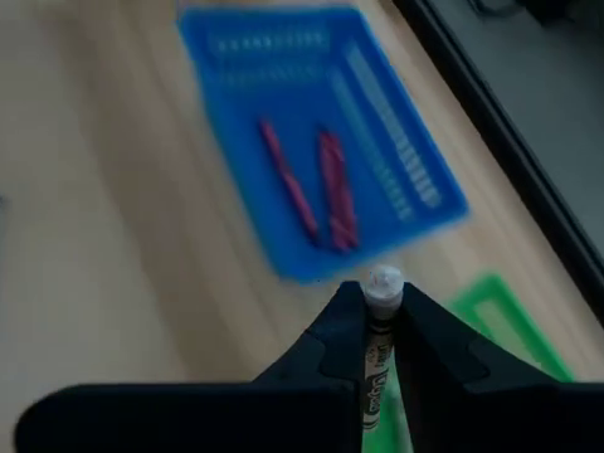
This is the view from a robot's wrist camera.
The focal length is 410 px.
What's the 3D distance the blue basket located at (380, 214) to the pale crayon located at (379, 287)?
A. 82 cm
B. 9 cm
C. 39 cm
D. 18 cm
D
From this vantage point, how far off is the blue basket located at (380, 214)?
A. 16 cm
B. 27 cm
B
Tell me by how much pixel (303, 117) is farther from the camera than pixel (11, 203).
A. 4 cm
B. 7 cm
B
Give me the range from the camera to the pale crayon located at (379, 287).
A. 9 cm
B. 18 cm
A
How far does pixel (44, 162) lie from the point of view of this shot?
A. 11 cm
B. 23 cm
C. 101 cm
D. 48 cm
B
